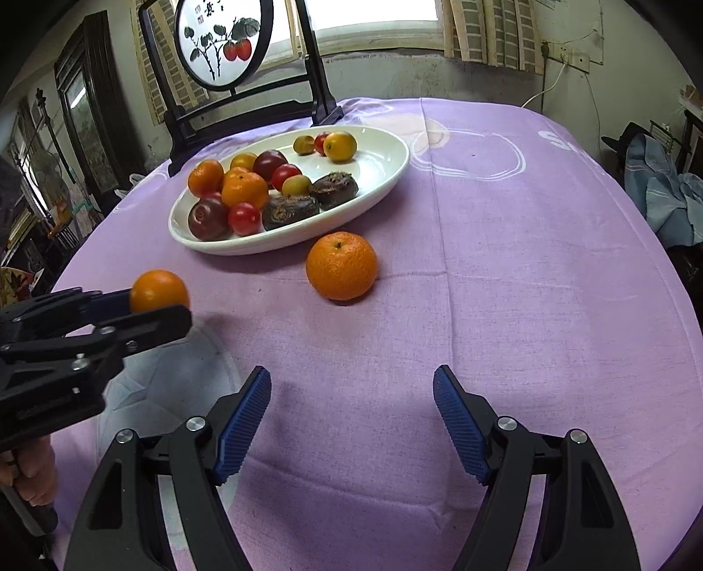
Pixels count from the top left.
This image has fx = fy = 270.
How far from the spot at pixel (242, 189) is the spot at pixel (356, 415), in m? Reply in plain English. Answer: Measured point to point, the spot at pixel (356, 415) and the spot at pixel (242, 189) are 0.204 m apart.
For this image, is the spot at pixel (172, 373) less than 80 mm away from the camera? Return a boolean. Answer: False
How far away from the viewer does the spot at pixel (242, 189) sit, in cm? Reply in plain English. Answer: Measured from the camera, the spot at pixel (242, 189) is 21.2 cm away.
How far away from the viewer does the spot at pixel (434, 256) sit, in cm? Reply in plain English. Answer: The range from the camera to the spot at pixel (434, 256) is 17.9 cm.
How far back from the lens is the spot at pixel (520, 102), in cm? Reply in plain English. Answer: In this image, the depth of the spot at pixel (520, 102) is roughly 66.3 cm.
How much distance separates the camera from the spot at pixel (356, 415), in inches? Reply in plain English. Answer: Along the camera's viewing axis, the spot at pixel (356, 415) is 4.9 in out.
